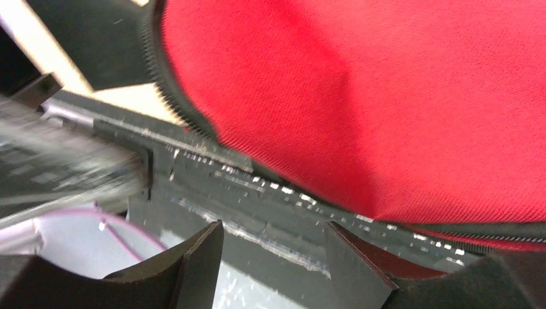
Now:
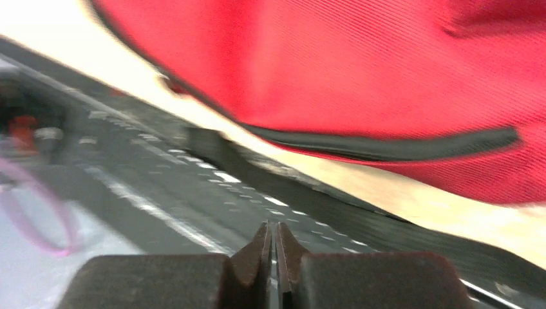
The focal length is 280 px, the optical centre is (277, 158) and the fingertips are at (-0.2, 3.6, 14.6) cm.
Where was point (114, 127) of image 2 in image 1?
[197, 164]
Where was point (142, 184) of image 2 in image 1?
[230, 212]
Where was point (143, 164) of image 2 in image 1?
[229, 194]
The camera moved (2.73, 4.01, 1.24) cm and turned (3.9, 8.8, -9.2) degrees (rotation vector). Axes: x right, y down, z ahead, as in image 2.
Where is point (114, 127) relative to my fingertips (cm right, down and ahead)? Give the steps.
Same point in image 1: (197, 164)
Lens distortion: small
Corrected for the turn = (197, 164) rotated by (-3.9, -8.8, 9.2) degrees = (146, 167)
Shift in y = 167 - 127 = 40 px
Pixels from centre = 167 - 158 = 9 px
Depth = (focal length * move down - pixels from centre * move ahead) / shift = (280 * 4.01 - 9 * 1.24) / 40 = (1122.8 - 11.16) / 40 = 1111.64 / 40 = 27.8 cm
Right of the camera: about -16.4 cm
Down from the camera: about -3.0 cm
Offset = (right, down, depth) - fingertips = (-16.4, -3.0, 27.8) - (-0.2, 3.6, 14.6) = (-16.2, -6.6, 13.2) cm
Between the fingers? no
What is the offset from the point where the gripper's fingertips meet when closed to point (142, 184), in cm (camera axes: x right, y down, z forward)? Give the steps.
Same point in image 1: (230, 212)
Lens distortion: small
Corrected for the turn = (230, 212) rotated by (-3.9, -8.8, 9.2) degrees = (173, 222)
Shift in y = 222 - 184 = 38 px
Pixels from centre = 222 - 158 = 64 px
Depth = (focal length * move down - pixels from centre * move ahead) / shift = (280 * 4.01 - 64 * 1.24) / 38 = (1122.8 - 79.36) / 38 = 1043.44 / 38 = 27.5 cm
Right of the camera = (x - centre x) * depth / focal length = (142 - 277) * 27.5 / 280 = -13.3 cm
Down from the camera = (y - centre y) * depth / focal length = (184 - 158) * 27.5 / 280 = 2.6 cm
Offset = (right, down, depth) - fingertips = (-13.3, 2.6, 27.5) - (-0.2, 3.6, 14.6) = (-13.1, -1.0, 12.9) cm
Between the fingers? no
